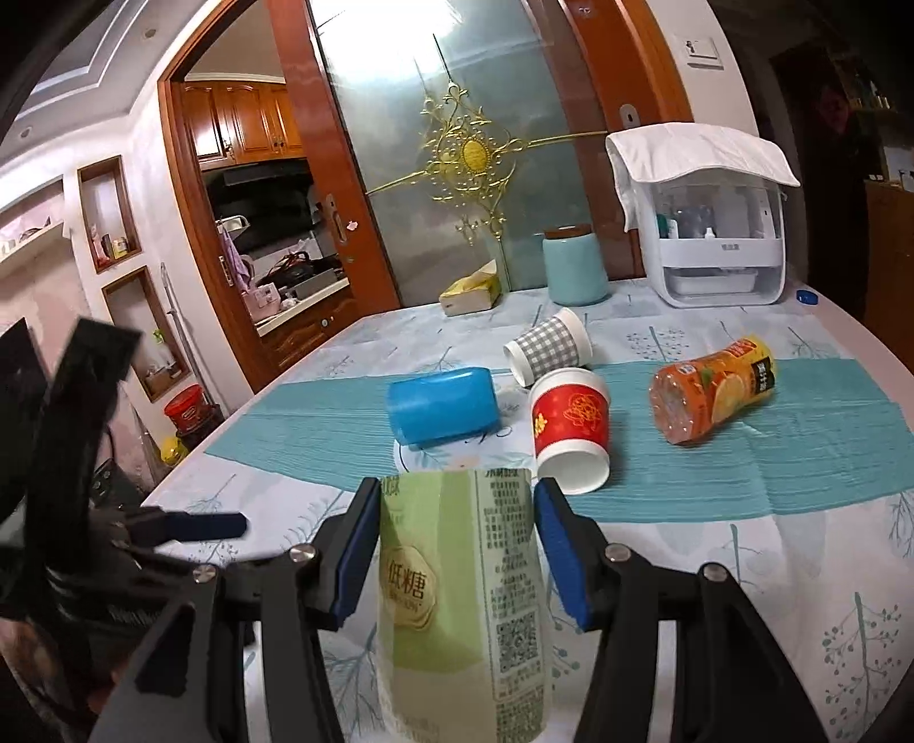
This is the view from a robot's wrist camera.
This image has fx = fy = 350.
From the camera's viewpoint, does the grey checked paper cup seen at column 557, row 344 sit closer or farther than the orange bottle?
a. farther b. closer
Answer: a
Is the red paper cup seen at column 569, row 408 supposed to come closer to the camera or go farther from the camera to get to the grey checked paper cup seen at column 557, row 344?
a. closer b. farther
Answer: b
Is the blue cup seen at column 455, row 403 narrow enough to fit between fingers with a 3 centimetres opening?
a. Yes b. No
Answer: b
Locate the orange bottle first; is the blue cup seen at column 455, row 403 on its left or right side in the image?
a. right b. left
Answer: b
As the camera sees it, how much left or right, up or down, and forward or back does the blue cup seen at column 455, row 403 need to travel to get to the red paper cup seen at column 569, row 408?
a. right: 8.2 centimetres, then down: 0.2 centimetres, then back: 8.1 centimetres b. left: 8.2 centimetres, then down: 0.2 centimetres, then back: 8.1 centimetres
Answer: a
